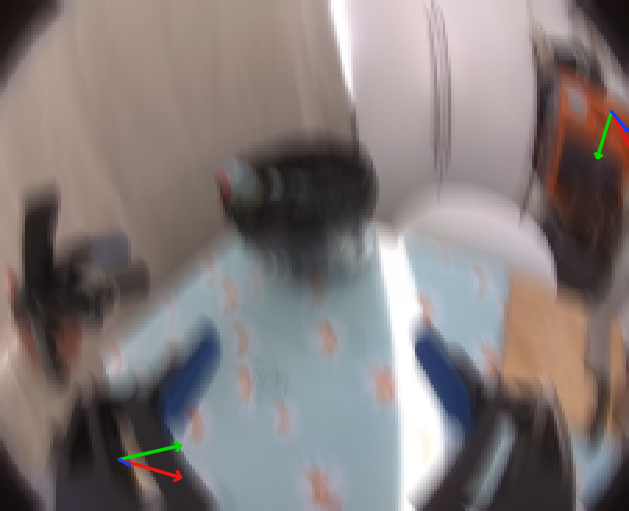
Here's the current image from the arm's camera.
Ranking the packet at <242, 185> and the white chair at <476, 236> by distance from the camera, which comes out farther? The white chair
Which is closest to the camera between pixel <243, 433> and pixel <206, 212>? Pixel <243, 433>
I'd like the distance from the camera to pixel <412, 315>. Approx. 33.7 centimetres
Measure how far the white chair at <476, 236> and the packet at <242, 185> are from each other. Approx. 45.9 centimetres
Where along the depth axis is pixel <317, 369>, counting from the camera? Approx. 30.0 centimetres
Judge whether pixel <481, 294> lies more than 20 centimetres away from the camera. Yes
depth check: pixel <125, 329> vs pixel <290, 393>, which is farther Pixel <125, 329>
